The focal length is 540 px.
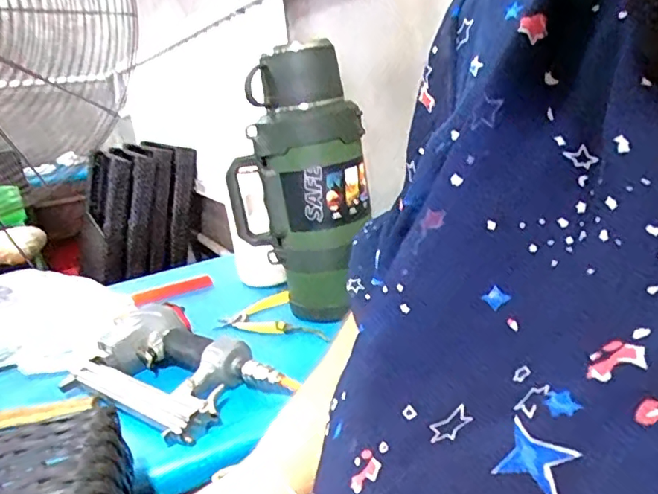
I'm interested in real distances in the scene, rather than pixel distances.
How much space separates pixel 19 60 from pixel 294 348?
0.746 m

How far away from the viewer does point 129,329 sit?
695mm

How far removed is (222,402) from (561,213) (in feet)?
1.630

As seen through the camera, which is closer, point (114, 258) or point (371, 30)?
point (371, 30)

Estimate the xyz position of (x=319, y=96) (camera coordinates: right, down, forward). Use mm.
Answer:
(-12, -197, 709)

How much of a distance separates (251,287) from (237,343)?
1.201ft

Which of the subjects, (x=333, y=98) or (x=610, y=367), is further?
(x=333, y=98)

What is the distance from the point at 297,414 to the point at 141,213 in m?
1.684

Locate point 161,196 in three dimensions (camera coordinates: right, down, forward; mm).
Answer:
(-594, -181, 1922)

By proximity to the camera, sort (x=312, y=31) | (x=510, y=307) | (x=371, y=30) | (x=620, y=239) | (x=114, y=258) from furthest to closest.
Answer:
1. (x=114, y=258)
2. (x=312, y=31)
3. (x=371, y=30)
4. (x=510, y=307)
5. (x=620, y=239)

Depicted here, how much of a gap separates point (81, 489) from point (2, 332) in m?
0.536

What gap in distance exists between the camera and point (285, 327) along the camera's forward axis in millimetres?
746

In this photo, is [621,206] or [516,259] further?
[516,259]

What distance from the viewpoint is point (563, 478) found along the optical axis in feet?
0.427

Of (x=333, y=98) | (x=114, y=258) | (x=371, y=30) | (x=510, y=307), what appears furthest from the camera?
(x=114, y=258)

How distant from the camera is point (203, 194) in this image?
6.893ft

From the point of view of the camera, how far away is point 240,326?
79.5 cm

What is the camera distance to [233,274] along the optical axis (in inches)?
39.16

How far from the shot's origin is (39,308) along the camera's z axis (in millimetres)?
793

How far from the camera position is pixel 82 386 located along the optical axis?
64.1cm

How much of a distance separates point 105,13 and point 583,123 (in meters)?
1.078

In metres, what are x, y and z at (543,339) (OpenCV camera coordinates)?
(0.063, 0.027, 0.160)

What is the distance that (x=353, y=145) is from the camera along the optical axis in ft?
2.359
